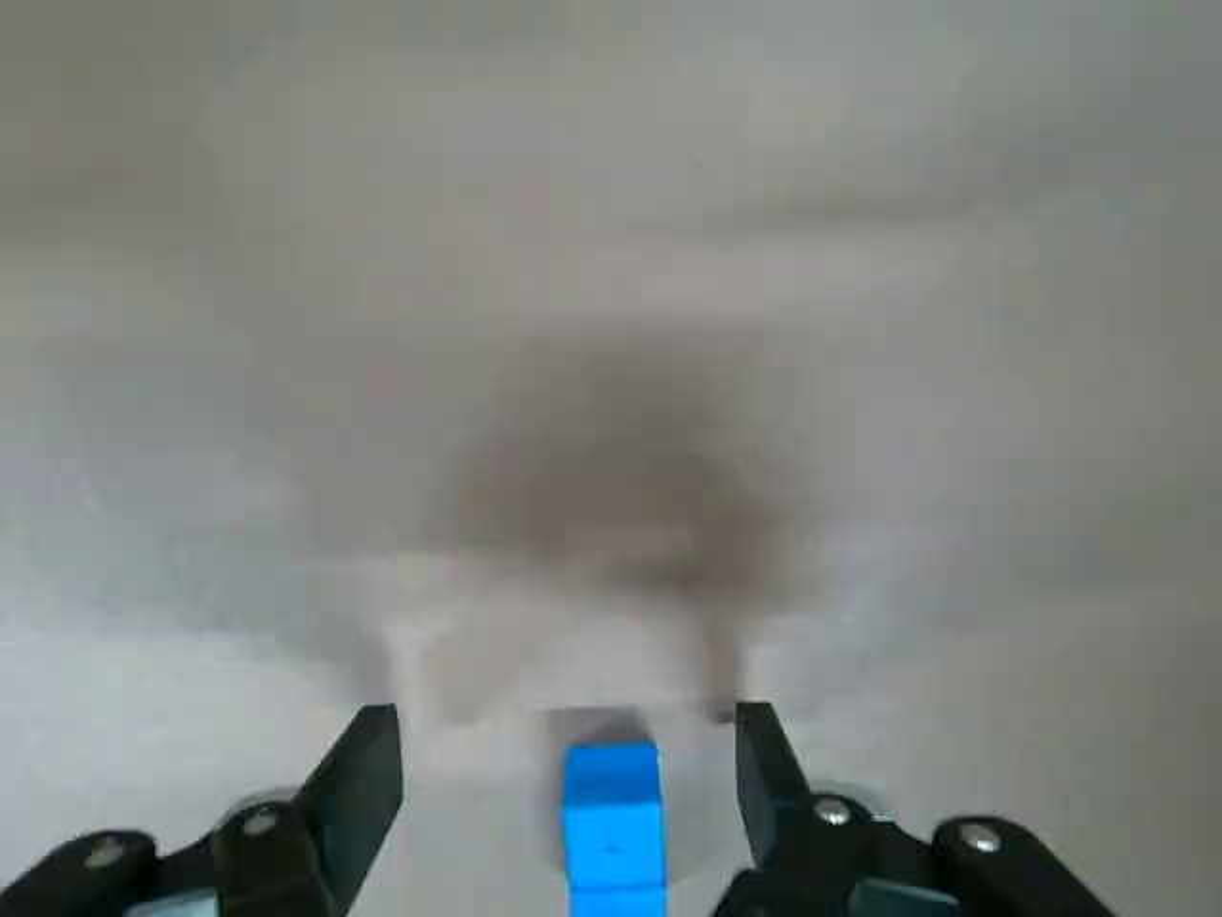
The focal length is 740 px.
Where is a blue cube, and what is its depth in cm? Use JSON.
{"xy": [615, 822], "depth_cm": 14.2}
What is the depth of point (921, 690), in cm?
16.1
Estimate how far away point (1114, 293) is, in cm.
14.2
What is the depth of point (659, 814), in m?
0.142
